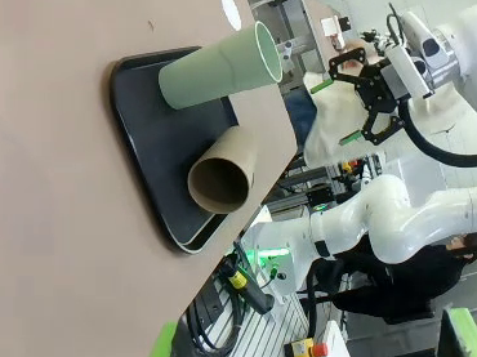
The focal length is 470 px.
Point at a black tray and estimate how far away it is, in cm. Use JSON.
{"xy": [165, 139], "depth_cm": 61.0}
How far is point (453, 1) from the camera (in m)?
4.85
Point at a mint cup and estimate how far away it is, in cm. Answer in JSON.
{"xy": [243, 62], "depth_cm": 58.3}
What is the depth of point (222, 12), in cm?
97.2
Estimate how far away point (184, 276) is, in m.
0.56
